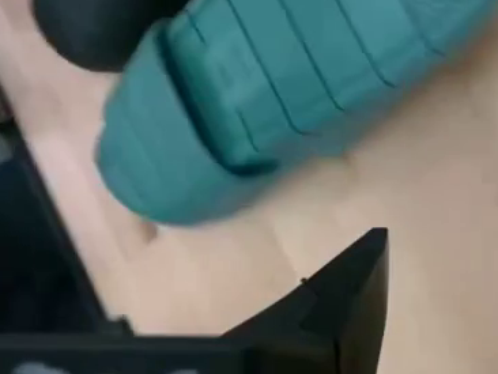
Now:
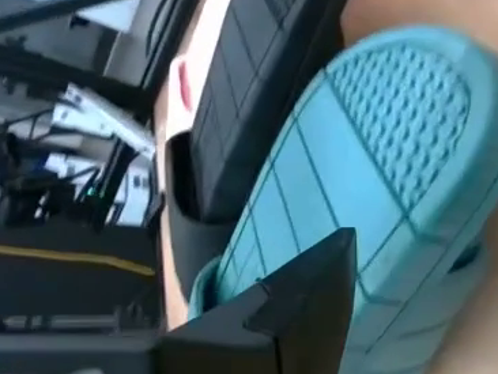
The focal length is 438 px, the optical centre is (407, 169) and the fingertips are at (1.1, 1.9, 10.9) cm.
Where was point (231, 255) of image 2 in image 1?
[192, 21]
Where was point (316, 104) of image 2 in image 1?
out of view
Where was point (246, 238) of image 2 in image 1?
[219, 11]
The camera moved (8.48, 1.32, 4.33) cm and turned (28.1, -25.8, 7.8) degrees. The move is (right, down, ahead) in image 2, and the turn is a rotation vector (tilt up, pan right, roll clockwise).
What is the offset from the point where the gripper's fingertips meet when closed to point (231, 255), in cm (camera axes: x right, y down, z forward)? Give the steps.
Same point in image 1: (192, 21)
Lens distortion: small
Corrected for the turn = (192, 21) rotated by (-28.1, 25.8, -7.8) degrees = (408, 262)
Parallax in x = 408 - 231 = 177 px
Pixels from centre = 408 - 407 = 1 px
Depth = (focal length * move right - pixels from centre * move ahead) / parallax = (438 * 8.48 - 1 * 4.33) / 177 = (3714.24 - 4.33) / 177 = 3709.91 / 177 = 21.0 cm
Right of the camera = (x - centre x) * depth / focal length = (231 - 407) * 21.0 / 438 = -8.4 cm
Down from the camera = (y - centre y) * depth / focal length = (255 - 169) * 21.0 / 438 = 4.1 cm
Offset = (right, down, depth) - fingertips = (-8.4, 4.1, 21.0) - (1.1, 1.9, 10.9) = (-9.5, 2.2, 10.1) cm
Is that point where the fingertips would close? no
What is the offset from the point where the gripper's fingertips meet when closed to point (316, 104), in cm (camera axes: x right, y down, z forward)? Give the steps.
Same point in image 1: out of view, so can't triangulate
Depth by eye ~ 17.6 cm
Right of the camera = (x - centre x) * depth / focal length = (316 - 407) * 17.6 / 438 = -3.7 cm
Down from the camera = (y - centre y) * depth / focal length = (104 - 169) * 17.6 / 438 = -2.6 cm
Offset = (right, down, depth) - fingertips = (-3.7, -2.6, 17.6) - (1.1, 1.9, 10.9) = (-4.8, -4.5, 6.7) cm
Is that point where the fingertips would close? no
